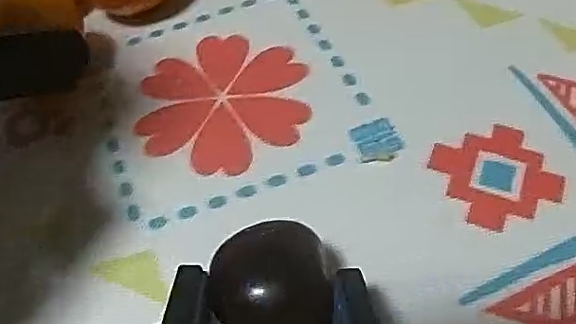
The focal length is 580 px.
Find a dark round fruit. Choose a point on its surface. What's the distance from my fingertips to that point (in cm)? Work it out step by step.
Where the fingertips would meet: pixel (267, 293), depth ≈ 12.9 cm
Dark round fruit: pixel (273, 285), depth ≈ 11.3 cm
Forward = object depth − fingertip depth = 11.3 − 12.9 = -1.6 cm
Right of the fingertips ≈ 0.1 cm
Down from the fingertips ≈ -0.6 cm
Distance = √(forward² + right² + down²) = √((-1.6)² + 0.1² + (-0.6)²) = 1.7 cm
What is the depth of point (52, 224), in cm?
15.4
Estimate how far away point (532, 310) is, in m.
0.122
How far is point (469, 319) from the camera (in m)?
0.123
